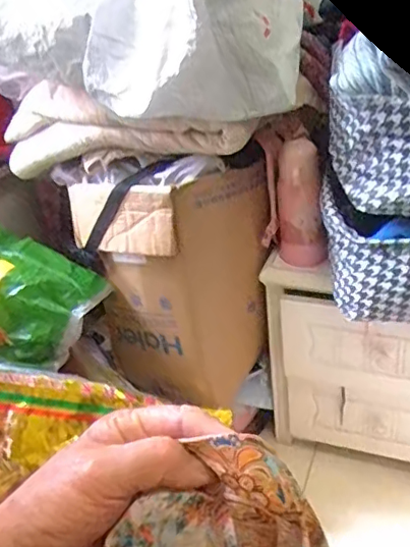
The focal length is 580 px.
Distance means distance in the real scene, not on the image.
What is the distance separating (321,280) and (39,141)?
57.8 centimetres

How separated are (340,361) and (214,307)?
10.04 inches

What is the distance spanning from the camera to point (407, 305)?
0.837 metres

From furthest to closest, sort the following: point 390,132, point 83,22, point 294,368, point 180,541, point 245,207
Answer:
point 294,368 → point 245,207 → point 83,22 → point 390,132 → point 180,541

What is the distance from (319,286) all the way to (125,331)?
367mm

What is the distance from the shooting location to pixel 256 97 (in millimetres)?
838

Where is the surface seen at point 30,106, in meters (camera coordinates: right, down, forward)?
(-0.309, -0.295, 1.028)

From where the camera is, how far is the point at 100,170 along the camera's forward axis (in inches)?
39.84

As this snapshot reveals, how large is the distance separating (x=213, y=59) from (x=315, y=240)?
14.86 inches

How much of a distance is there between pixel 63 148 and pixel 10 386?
0.433 meters

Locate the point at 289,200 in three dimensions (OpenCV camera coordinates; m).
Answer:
(0.143, -0.124, 0.977)

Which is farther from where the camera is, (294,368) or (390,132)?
(294,368)

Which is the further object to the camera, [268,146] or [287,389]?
[287,389]

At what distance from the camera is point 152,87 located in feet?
2.721

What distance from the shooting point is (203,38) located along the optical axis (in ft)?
2.551

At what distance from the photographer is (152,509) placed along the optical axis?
0.290 meters

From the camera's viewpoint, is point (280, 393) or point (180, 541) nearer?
point (180, 541)

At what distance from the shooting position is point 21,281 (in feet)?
3.324

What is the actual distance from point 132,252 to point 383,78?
514 millimetres

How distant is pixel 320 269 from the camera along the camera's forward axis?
41.10 inches

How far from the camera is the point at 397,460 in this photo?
1241 millimetres

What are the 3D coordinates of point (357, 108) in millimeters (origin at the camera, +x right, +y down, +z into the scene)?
(190, -206, 714)

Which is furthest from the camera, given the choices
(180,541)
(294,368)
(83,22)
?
(294,368)
